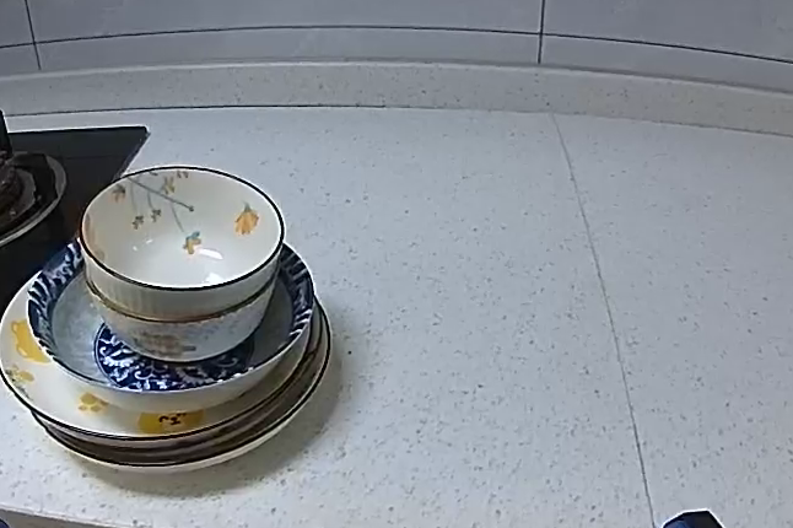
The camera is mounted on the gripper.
For the blue-rimmed plate @ <65, 321> to be centred across the width of the image, it must move to the right.
The translation of the small flowered bowl @ <174, 243> that puts it where the blue-rimmed plate @ <65, 321> is, in camera coordinates, is 63 mm left, 50 mm down and 35 mm back.
